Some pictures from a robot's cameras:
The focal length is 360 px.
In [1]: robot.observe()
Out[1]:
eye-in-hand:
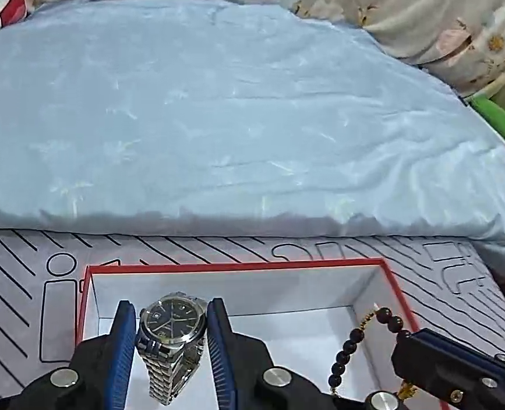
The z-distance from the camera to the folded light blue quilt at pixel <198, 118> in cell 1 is 17.3 in.
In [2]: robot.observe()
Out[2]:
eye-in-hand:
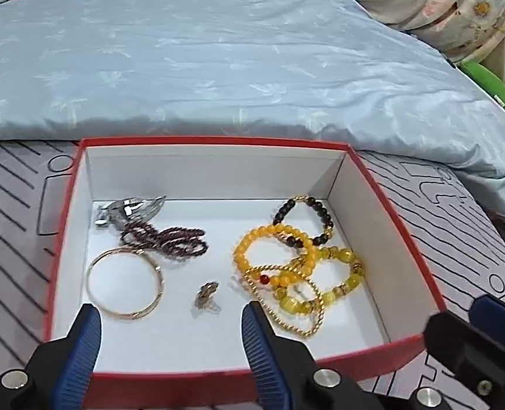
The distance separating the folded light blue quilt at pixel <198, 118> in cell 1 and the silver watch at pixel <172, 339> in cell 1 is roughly 14.3 in.
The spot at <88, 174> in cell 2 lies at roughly 10.2 in from the camera.
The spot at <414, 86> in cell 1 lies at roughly 34.4 in from the camera.
